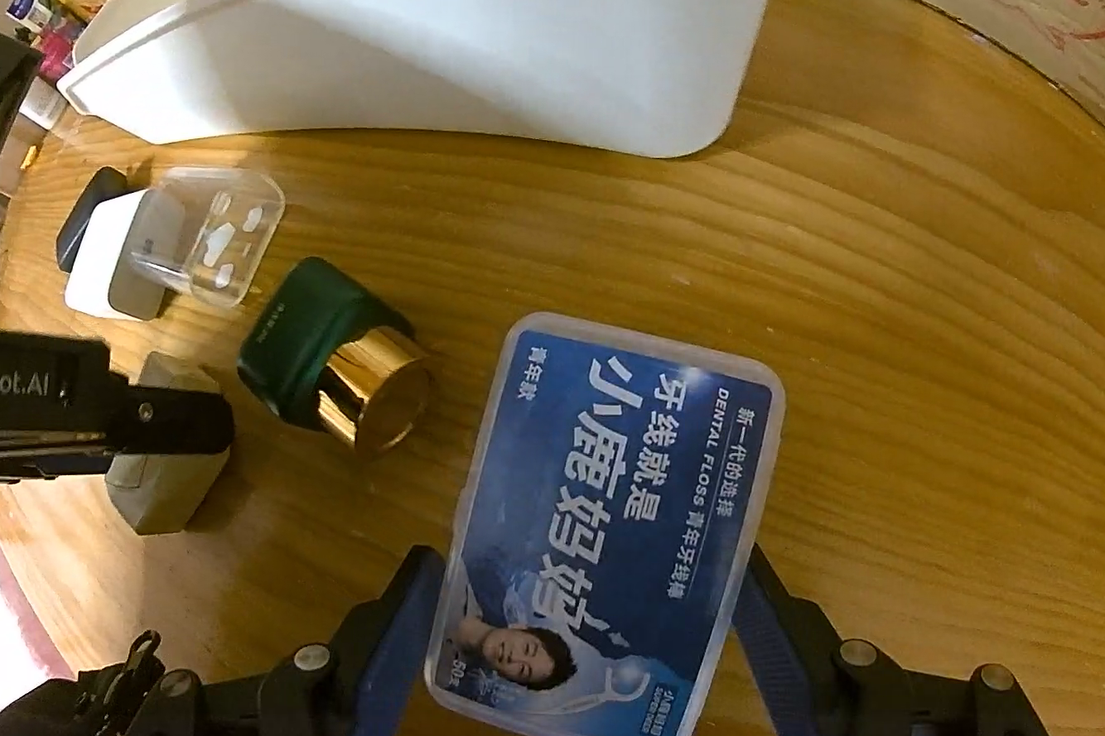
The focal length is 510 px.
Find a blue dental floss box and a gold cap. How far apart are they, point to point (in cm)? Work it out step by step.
Blue dental floss box: pixel (620, 538), depth ≈ 9.4 cm
Gold cap: pixel (340, 365), depth ≈ 10.6 cm
Offset across the image ≈ 7.1 cm
Depth offset = 10.6 - 9.4 = 1.2 cm
Straight-line distance = √(offset across the image² + depth offset²) = √(7.1² + 1.2²) = 7.2 cm
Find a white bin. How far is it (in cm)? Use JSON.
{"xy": [455, 40], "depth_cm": 9.4}
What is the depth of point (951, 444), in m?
0.12
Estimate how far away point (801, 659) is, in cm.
7.0
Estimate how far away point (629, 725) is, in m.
0.09
